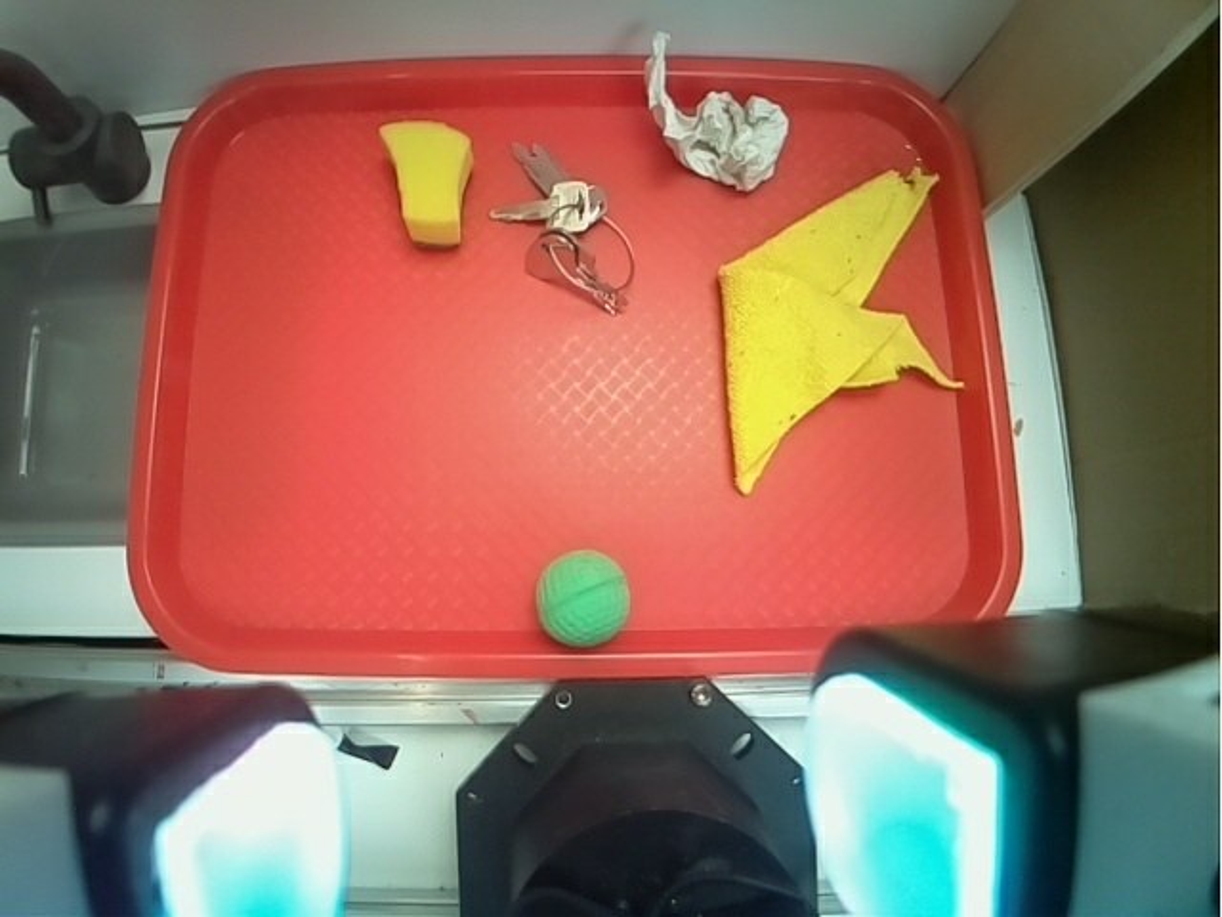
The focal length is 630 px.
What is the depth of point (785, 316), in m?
0.30
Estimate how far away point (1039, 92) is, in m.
0.26
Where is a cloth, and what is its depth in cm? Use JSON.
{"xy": [812, 325], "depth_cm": 30.0}
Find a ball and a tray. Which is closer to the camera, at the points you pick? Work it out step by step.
Ball: at (583, 598), depth ≈ 26.9 cm
Tray: at (346, 480), depth ≈ 30.2 cm
Depths: 26.9 < 30.2
Closer: ball
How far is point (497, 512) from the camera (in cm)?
30.1
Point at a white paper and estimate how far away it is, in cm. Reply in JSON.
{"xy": [720, 130], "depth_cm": 31.2}
